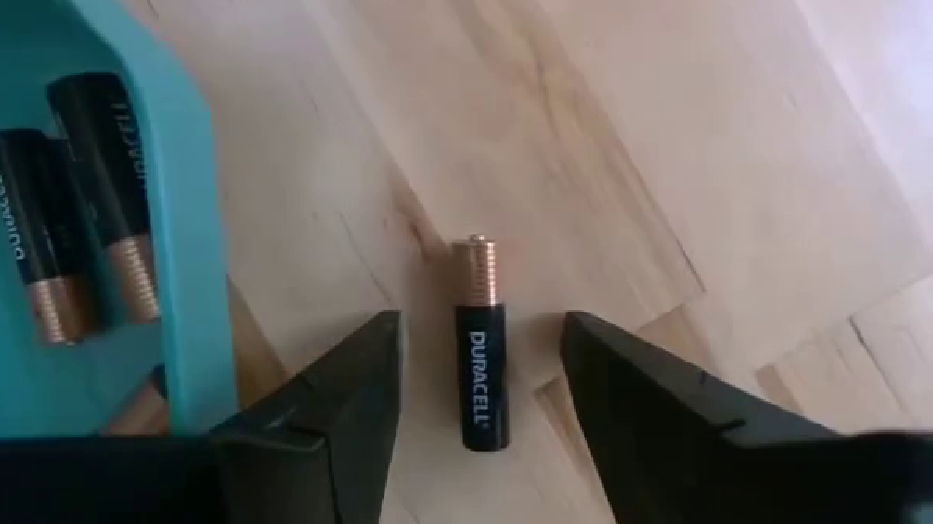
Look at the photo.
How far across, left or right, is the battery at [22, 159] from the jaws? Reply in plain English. The horizontal offset in the image from the tool tip to the battery at [22, 159] is 9.3 cm to the left.
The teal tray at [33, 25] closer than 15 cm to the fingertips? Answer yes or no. Yes
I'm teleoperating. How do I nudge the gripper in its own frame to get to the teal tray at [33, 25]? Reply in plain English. The hand-frame displacement from the fingertips to the teal tray at [33, 25] is 9.3 cm to the left, 6.2 cm up and 1.4 cm forward.
